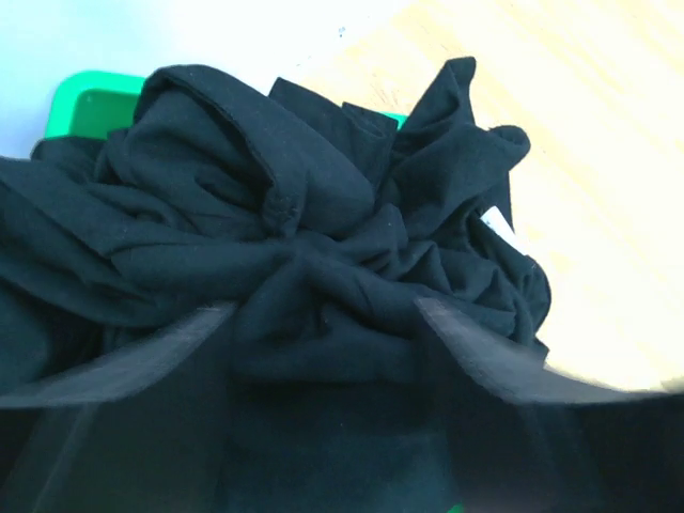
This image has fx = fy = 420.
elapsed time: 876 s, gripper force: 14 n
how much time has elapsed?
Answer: 876 seconds have elapsed.
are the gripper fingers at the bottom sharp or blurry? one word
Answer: blurry
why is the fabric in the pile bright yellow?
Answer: it isn't yellow, the fabric is black or very dark.
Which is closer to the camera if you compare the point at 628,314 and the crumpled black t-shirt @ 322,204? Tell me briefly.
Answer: The crumpled black t-shirt @ 322,204.
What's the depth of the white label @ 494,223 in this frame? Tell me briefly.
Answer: 8.8 inches.
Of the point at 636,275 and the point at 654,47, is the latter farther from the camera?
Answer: yes
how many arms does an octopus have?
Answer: eight arms
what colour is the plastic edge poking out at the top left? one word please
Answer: green
